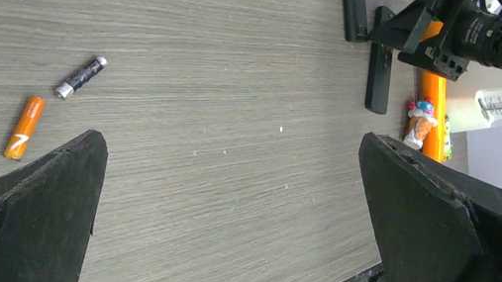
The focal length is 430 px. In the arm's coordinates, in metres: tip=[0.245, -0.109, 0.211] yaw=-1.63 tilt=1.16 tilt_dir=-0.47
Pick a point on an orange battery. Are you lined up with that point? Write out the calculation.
Orange battery: pixel (34, 106)
Spot straight below the gripper: (47, 140)
Offset right in the picture ≈ -0.012 m
Offset up in the picture ≈ 0.023 m
Picture right, in the arm's axes = (cos(yaw), sin(yaw)) = (cos(-1.63), sin(-1.63)) = (-0.059, -0.998)
Picture up, in the arm's axes = (-sin(yaw), cos(yaw)) = (0.998, -0.059)
Move = offset right × picture right + offset up × picture up = -0.012 × (-0.059, -0.998) + 0.023 × (0.998, -0.059) = (0.024, 0.011) m
Target = tip + move = (0.245, -0.109) + (0.024, 0.011) = (0.269, -0.098) m
Length of the move = √(0.024² + 0.011²) = 0.026 m
Lined up (within 0.02 m)? 0.026 ≥ 0.02, so no
